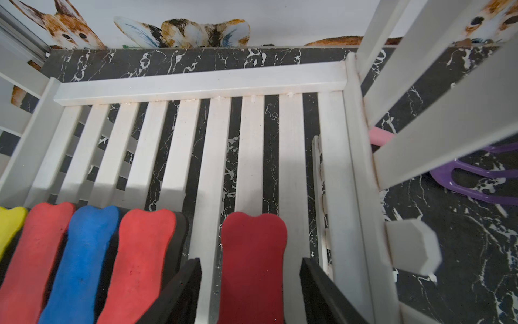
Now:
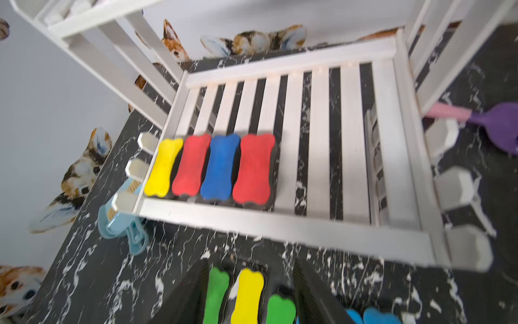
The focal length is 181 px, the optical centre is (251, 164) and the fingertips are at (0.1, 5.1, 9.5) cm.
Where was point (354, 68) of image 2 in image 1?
[296, 100]
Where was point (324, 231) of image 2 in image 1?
out of view
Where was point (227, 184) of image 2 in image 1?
[87, 314]
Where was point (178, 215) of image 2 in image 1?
out of view
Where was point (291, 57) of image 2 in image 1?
[215, 75]
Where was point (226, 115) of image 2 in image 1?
[117, 155]
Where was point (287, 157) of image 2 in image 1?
[200, 239]
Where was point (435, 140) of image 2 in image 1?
[401, 241]
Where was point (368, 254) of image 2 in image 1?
out of view
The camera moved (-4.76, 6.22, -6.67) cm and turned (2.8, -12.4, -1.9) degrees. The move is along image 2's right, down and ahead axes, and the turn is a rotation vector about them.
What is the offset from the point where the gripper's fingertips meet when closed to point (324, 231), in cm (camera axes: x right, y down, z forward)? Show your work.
Match in image 1: out of view, so can't triangulate
Depth: about 14.7 cm
Right of the camera: about 5.9 cm
Down from the camera: about 5.1 cm
Offset = (right, down, depth) - fingertips = (5.9, 5.1, 14.7) - (0.1, 5.1, 9.5) = (5.8, 0.0, 5.2) cm
Would closing now pinch that exact spot? no
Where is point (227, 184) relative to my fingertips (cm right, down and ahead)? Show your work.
Match in image 1: (87, 314)
Lens distortion: small
Corrected for the turn = (87, 314) rotated by (-2.8, 12.4, 1.9) degrees = (139, 300)
Disparity in y = 300 - 184 = 116 px
Pixels from centre = 300 - 164 = 136 px
Depth = (focal length * move down - pixels from centre * move ahead) / disparity = (181 * 6.22 - 136 * (-6.67)) / 116 = (1125.82 - (-907.12)) / 116 = 2032.94 / 116 = 17.5 cm
Right of the camera = (x - centre x) * depth / focal length = (227 - 251) * 17.5 / 181 = -2.3 cm
Down from the camera = (y - centre y) * depth / focal length = (184 - 164) * 17.5 / 181 = 1.9 cm
Offset = (right, down, depth) - fingertips = (-2.3, 1.9, 17.5) - (0.1, 5.1, 9.5) = (-2.4, -3.2, 8.0) cm
Would closing now pinch that exact spot? no
